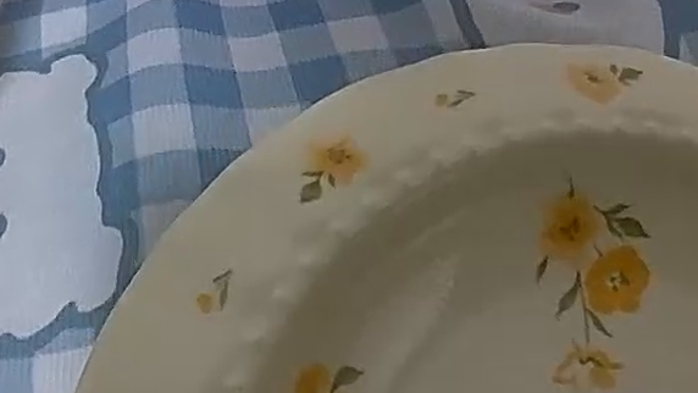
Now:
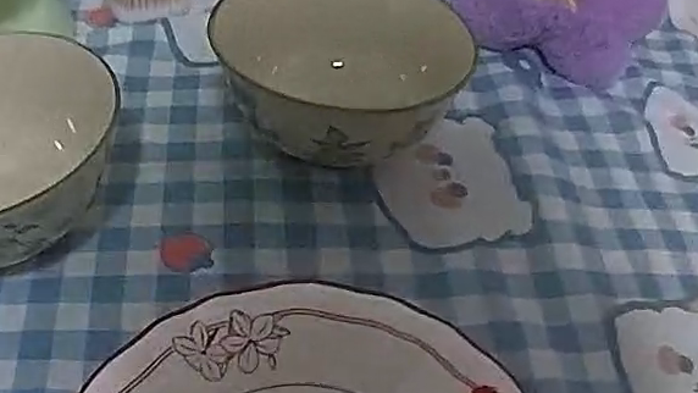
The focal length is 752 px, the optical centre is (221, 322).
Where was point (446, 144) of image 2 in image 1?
[1, 126]
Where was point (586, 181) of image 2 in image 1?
[284, 135]
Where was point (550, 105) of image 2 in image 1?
out of view
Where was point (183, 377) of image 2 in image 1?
out of view
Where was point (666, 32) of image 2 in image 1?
out of view
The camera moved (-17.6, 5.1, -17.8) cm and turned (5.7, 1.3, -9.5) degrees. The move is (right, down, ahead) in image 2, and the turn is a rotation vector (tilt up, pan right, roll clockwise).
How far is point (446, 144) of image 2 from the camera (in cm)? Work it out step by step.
In image 1: (1, 126)
Lens distortion: too large to triangulate
Depth ≈ 37.9 cm
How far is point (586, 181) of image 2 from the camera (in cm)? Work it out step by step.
In image 1: (284, 135)
Lens distortion: too large to triangulate
Depth ≈ 36.2 cm
